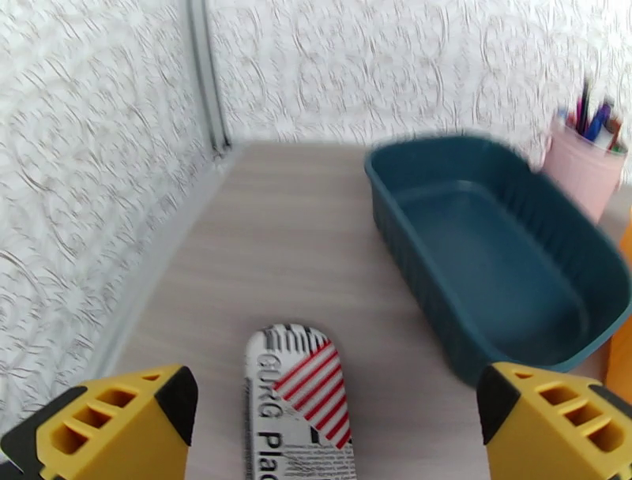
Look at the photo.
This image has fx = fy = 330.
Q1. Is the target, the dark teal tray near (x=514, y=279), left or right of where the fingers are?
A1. right

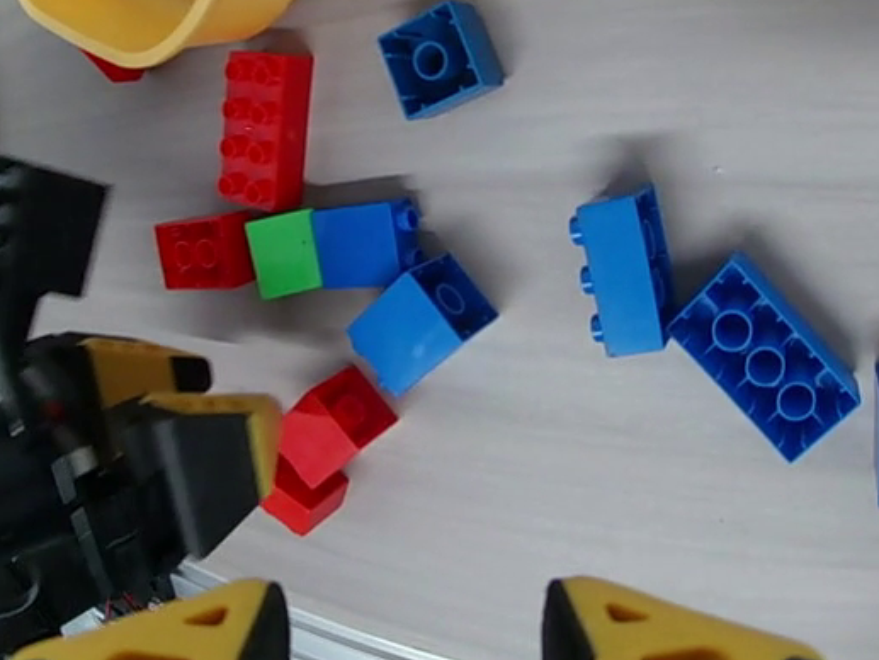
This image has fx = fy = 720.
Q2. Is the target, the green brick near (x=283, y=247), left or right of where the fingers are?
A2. left

